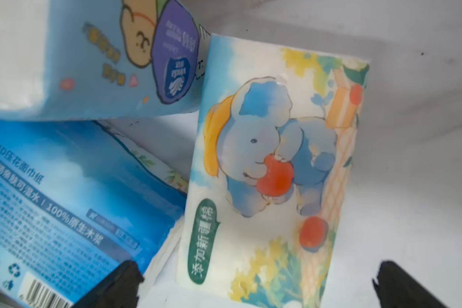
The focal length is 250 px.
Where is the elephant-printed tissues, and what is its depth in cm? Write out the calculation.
Position in the image: (275, 174)
Edge pixels: (248, 302), (290, 48)
Size in the image = √((290 - 248)² + (302 - 48)²) = 257 px
Real size ≈ 13.1 cm
Distance from the camera = focal length × real size / size in the image = 250 × 13.1 / 257 = 12.7 cm
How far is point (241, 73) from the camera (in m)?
0.130
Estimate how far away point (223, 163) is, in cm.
13.3
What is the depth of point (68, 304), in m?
0.134
